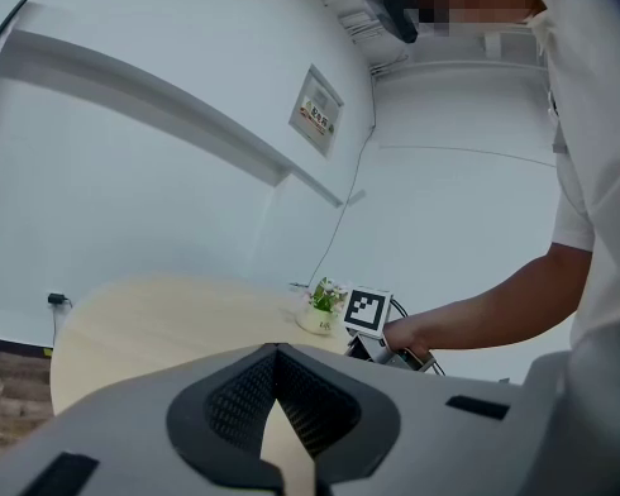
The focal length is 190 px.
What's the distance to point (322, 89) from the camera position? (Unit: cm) 121.6
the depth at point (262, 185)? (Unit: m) 1.180
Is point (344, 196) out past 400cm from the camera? nope
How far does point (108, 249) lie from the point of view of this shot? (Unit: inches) 22.4
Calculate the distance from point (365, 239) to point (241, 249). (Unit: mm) 1024
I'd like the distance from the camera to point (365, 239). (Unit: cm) 162.8
